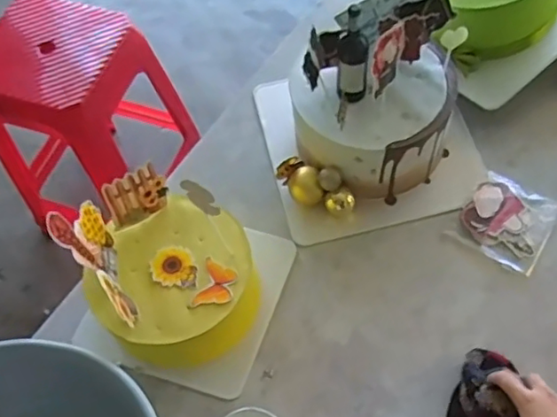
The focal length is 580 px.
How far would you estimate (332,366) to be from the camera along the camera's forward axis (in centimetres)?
63.5

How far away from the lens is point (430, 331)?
0.65m

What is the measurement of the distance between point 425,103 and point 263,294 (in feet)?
0.96

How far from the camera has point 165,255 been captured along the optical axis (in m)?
0.64

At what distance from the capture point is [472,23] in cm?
77.4

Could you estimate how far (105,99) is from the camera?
3.985 feet

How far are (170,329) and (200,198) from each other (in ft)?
0.45

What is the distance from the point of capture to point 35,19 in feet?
4.20

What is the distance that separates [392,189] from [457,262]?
12.3 cm

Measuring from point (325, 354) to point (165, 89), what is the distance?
0.91 metres

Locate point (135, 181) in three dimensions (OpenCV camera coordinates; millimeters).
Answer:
(-146, -24, 631)

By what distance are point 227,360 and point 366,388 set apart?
16.2 cm

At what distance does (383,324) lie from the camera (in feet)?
2.15

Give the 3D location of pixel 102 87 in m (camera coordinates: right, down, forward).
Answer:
(-0.328, -0.221, 1.189)

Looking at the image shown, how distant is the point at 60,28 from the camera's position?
4.123ft

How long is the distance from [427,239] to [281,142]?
0.24 metres

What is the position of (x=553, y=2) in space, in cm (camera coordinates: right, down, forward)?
(36.4, -26.8, 78.7)

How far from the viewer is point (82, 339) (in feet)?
2.24
